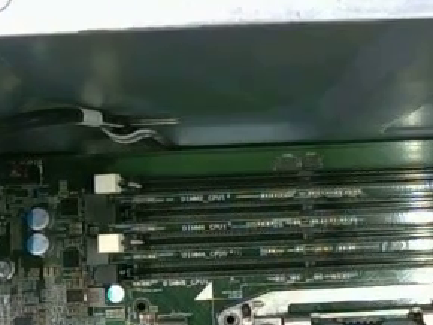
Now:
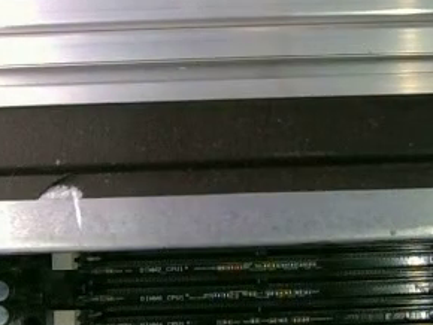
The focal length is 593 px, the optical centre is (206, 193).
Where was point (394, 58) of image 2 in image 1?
out of view
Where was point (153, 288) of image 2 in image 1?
[196, 215]
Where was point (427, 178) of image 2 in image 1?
out of view
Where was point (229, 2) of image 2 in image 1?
out of view
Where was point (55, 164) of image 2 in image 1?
out of view
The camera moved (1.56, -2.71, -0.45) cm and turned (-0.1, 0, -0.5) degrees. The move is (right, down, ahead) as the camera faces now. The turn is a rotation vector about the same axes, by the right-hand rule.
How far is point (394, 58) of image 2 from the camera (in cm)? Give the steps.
Match in image 1: out of view, so can't triangulate
Estimated depth: about 25.0 cm
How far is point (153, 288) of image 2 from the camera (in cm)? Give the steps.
Match in image 1: (196, 215)
Lens distortion: small
With the camera's turn undone = (196, 215) rotated by (0.1, 0, 0.5) degrees = (196, 214)
Shift in y = 214 - 288 = -74 px
Pixels from centre = 214 - 193 = 21 px
Depth = (focal length * move down - pixels from centre * move ahead) / shift = (593 * (-2.71) - 21 * (-0.45)) / (-74) = (-1607.03 - (-9.45)) / (-74) = -1597.58 / (-74) = 21.6 cm
